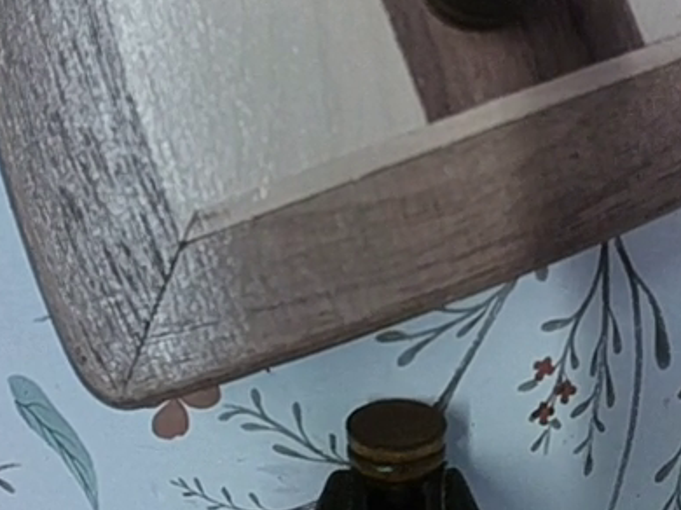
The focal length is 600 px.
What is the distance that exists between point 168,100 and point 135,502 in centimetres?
7.7

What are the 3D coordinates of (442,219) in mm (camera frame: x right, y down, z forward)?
(12, -4, 69)

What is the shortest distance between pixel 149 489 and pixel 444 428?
56 mm

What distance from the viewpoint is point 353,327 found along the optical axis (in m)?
0.072

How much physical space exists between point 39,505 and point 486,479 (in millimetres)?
89

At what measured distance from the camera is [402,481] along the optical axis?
0.292 ft

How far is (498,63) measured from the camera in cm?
6.6

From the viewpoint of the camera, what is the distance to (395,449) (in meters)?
0.090

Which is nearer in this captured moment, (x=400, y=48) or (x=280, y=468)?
(x=400, y=48)

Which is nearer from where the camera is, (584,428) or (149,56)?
(149,56)

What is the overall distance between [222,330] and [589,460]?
2.82 inches

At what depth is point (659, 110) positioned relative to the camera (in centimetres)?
6.6

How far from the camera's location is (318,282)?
0.071m

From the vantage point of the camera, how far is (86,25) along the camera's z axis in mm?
68

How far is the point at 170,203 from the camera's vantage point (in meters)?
0.071

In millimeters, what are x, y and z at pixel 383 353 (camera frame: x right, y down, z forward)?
(7, 16, 98)

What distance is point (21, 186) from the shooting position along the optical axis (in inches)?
2.83

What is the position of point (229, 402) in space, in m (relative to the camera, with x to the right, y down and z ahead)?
(-0.019, 0.026, 0.100)

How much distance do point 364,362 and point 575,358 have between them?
0.119ft

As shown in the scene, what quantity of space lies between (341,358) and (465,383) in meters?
0.021
